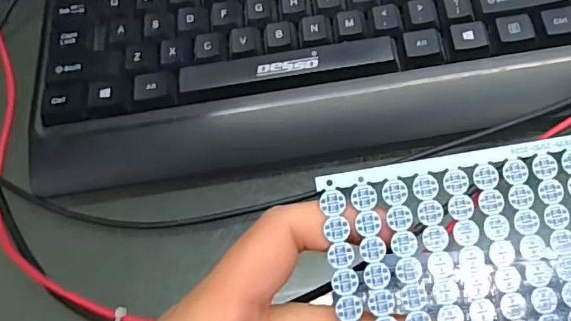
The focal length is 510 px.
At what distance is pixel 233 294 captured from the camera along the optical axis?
0.505 ft

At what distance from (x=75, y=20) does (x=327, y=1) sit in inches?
5.56

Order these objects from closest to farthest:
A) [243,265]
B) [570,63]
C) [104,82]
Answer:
1. [243,265]
2. [570,63]
3. [104,82]

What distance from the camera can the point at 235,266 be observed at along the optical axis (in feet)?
0.515

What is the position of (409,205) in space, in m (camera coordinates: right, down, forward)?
(0.041, 0.015, 0.164)

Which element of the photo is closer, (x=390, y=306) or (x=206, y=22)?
(x=390, y=306)

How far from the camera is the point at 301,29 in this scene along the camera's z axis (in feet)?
0.880

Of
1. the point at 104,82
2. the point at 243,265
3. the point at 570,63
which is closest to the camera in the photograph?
the point at 243,265

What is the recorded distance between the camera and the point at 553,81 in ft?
0.791

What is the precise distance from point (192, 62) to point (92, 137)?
6.5cm

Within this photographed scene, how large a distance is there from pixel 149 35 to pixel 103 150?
0.215ft

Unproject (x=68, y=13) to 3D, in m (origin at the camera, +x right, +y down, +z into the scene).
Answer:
(-0.118, -0.083, 0.302)

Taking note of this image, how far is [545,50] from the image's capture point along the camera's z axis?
244 mm

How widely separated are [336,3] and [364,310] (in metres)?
0.170

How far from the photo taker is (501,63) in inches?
9.75

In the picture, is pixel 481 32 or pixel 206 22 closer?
pixel 481 32

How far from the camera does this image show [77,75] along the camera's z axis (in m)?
0.287

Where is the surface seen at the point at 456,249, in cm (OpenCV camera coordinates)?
(5.6, 2.9, 16.1)

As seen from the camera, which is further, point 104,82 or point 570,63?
point 104,82

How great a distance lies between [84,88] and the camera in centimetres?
28.5

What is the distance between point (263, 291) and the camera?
159 mm

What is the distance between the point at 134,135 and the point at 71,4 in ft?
0.290
